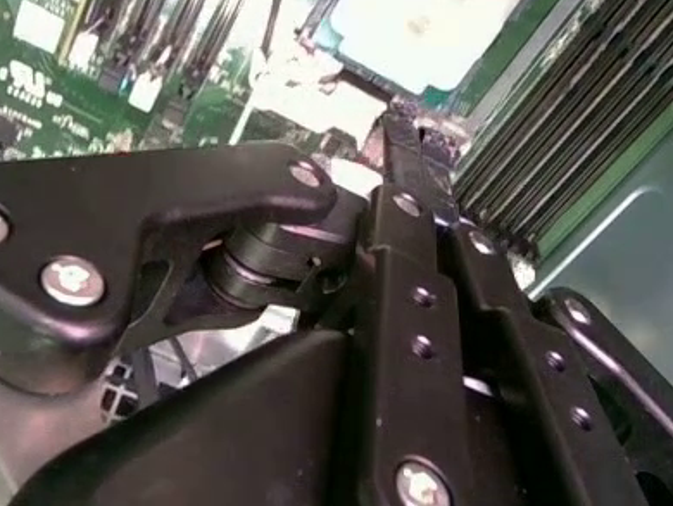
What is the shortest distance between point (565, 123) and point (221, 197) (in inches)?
5.79

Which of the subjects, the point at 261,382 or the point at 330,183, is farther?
the point at 330,183

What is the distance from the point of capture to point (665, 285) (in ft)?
0.630

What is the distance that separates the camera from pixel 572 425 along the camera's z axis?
83mm

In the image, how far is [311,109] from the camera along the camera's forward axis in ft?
0.688

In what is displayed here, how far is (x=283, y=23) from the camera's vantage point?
19.4 centimetres

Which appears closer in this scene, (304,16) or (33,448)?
(33,448)

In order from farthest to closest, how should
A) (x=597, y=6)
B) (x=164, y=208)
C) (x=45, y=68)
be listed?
(x=45, y=68), (x=597, y=6), (x=164, y=208)

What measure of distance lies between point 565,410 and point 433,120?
0.139m

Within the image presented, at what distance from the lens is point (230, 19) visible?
0.644ft

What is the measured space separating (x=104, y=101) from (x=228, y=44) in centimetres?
4.8

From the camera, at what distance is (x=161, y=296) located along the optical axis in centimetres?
9.9

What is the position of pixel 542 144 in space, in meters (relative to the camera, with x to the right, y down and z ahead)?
(0.066, -0.035, 0.216)

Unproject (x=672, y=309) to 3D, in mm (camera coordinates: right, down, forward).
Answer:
(92, 15, 186)

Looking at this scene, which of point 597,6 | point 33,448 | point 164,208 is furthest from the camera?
point 597,6

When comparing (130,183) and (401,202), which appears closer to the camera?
(130,183)

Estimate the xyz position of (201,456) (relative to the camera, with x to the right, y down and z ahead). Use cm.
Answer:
(-1.2, 1.9, 6.5)

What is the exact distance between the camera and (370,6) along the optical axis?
0.609ft

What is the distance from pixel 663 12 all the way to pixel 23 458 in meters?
0.194

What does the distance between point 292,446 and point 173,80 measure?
0.155 metres

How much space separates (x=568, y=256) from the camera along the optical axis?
0.237 metres

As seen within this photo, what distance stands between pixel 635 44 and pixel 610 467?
0.154 meters

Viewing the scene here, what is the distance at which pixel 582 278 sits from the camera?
0.227m
